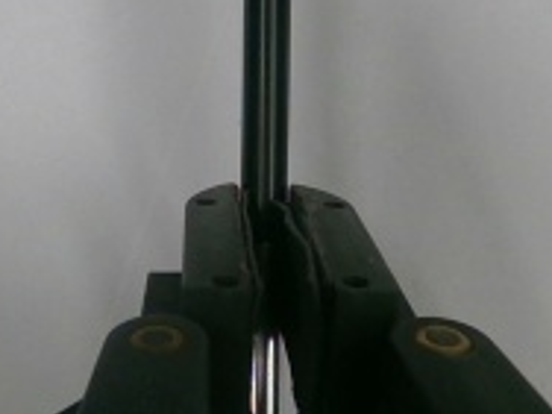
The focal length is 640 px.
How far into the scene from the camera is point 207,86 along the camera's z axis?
143 mm

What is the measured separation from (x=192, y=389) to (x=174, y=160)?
87 millimetres

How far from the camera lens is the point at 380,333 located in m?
0.076

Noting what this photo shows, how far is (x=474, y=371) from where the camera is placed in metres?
0.068

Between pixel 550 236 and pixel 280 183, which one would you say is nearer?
pixel 280 183

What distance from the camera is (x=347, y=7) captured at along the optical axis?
0.147 m

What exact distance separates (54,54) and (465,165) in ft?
0.318

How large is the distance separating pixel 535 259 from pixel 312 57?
7.2 centimetres

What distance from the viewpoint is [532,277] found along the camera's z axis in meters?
0.158

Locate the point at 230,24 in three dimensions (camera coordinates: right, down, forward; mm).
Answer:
(-10, -41, 143)

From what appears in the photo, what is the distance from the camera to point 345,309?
7.5cm

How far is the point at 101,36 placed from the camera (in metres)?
0.139

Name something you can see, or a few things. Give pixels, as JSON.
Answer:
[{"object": "thin black pen", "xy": [265, 51]}]

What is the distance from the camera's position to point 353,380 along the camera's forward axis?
0.251ft

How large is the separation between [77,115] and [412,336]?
95 mm

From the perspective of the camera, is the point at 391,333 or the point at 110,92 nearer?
the point at 391,333

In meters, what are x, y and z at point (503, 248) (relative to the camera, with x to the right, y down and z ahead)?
(0.053, 0.010, 0.157)

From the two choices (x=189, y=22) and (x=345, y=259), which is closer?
(x=345, y=259)
